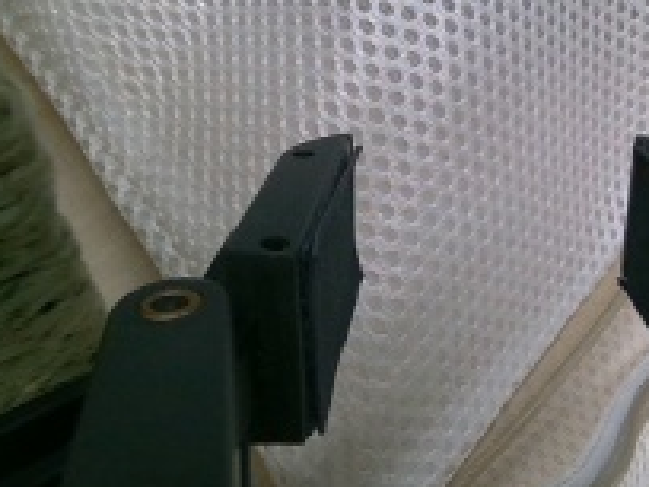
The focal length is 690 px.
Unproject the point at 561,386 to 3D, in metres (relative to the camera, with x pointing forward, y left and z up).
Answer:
(0.165, -0.058, -0.035)

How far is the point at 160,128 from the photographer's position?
6.76 inches

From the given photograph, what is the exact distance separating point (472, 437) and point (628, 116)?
9.5 centimetres

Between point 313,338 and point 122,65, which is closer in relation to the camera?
point 313,338

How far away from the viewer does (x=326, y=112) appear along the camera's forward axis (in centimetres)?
15.9

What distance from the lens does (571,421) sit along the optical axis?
162 millimetres

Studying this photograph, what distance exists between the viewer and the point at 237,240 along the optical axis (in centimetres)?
8.3

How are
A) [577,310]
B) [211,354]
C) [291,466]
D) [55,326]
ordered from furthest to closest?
[577,310]
[291,466]
[55,326]
[211,354]

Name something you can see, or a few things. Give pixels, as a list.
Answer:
- mesh (491, 49)

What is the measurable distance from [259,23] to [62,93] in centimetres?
5.4

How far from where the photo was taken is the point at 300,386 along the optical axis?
83 mm

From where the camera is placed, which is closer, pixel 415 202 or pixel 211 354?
pixel 211 354

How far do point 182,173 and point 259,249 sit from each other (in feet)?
0.309

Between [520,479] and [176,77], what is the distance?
0.123 m

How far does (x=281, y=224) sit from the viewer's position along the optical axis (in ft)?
0.281

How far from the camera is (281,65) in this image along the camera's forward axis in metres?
0.161

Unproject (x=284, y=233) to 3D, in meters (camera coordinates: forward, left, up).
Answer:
(0.084, 0.004, 0.001)

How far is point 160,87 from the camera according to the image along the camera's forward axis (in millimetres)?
171
